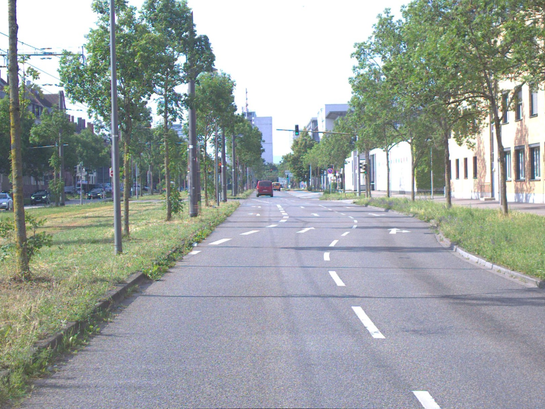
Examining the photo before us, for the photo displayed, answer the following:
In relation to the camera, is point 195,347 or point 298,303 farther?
point 298,303

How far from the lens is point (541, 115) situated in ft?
216

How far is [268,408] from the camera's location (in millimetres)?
8130

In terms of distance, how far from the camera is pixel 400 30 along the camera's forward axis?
53178 mm

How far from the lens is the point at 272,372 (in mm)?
9689

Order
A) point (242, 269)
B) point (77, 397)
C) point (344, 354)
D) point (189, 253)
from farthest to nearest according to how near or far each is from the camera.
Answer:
1. point (189, 253)
2. point (242, 269)
3. point (344, 354)
4. point (77, 397)

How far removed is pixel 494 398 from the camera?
343 inches

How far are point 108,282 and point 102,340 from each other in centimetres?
434

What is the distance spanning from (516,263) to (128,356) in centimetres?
1189

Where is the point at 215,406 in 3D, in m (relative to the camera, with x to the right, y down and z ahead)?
(-0.40, 1.41, 8.19)

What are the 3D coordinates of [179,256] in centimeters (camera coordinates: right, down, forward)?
(-184, 103, 2303)

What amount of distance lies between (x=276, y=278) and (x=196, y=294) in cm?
310

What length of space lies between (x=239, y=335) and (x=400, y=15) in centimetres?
4384

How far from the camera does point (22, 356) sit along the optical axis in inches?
349

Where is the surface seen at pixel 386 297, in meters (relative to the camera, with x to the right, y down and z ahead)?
(1.59, 1.28, 16.25)

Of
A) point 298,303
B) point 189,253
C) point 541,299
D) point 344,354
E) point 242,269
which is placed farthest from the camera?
point 189,253

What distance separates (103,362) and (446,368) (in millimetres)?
2986

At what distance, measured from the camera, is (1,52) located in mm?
47471

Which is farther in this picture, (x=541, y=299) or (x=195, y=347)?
(x=541, y=299)

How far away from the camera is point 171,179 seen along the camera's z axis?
137ft

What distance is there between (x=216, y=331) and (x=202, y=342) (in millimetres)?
1010

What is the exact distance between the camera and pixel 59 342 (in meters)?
10.4

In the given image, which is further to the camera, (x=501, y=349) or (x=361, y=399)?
(x=501, y=349)
